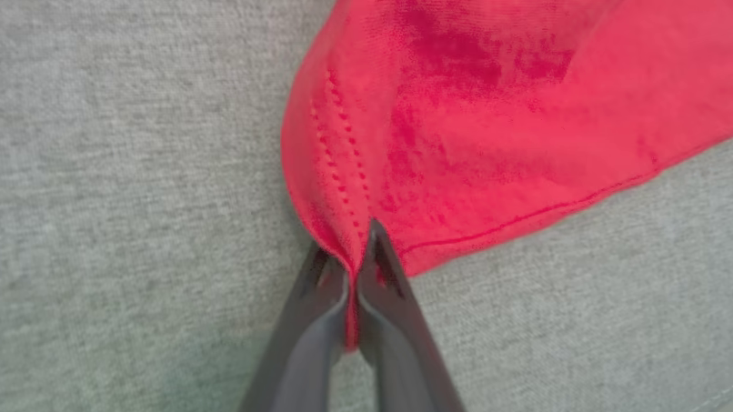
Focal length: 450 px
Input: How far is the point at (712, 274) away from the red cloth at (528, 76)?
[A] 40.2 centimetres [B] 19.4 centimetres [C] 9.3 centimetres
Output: [C] 9.3 centimetres
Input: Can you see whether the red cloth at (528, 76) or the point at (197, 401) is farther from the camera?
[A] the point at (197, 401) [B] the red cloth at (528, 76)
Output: [B] the red cloth at (528, 76)
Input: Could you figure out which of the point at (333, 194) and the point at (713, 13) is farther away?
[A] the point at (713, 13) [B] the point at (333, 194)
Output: [A] the point at (713, 13)
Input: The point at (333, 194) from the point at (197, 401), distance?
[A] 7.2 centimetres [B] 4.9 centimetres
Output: [B] 4.9 centimetres
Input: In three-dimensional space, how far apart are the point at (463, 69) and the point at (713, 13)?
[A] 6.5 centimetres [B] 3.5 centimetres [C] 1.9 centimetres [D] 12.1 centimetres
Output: [D] 12.1 centimetres
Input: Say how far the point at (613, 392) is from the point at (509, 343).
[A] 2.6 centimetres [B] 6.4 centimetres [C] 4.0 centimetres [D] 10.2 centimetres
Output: [C] 4.0 centimetres
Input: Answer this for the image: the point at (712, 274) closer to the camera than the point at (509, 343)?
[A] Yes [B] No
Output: [B] No
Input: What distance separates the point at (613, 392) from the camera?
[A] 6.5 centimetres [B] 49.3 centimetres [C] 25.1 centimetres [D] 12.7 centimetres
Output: [D] 12.7 centimetres
